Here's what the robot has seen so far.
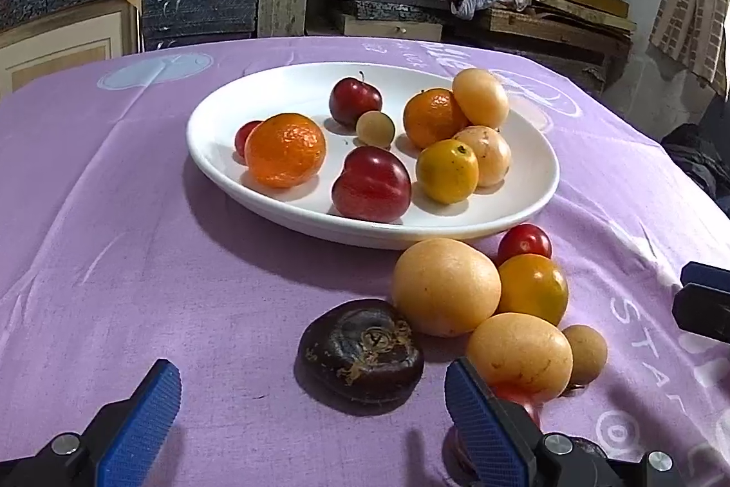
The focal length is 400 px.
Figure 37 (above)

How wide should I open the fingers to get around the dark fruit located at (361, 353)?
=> I'd say 4.3 cm.
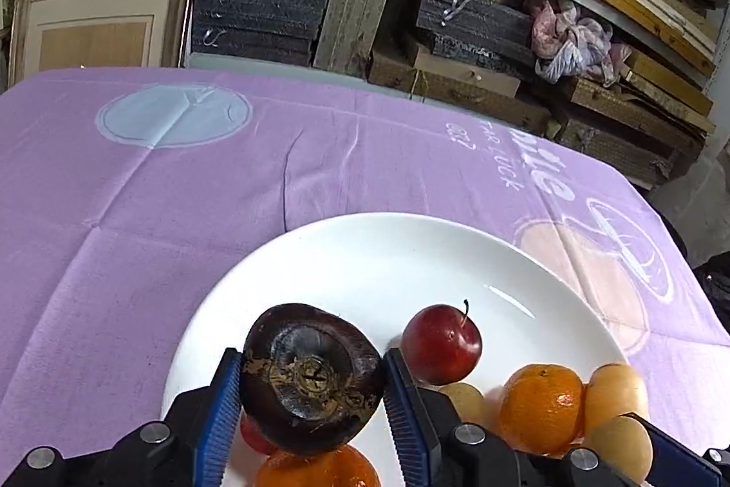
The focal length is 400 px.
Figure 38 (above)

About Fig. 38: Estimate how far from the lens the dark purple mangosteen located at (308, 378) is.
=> Its depth is about 10.9 cm.
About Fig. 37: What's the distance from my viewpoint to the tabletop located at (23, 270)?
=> About 19.4 cm.
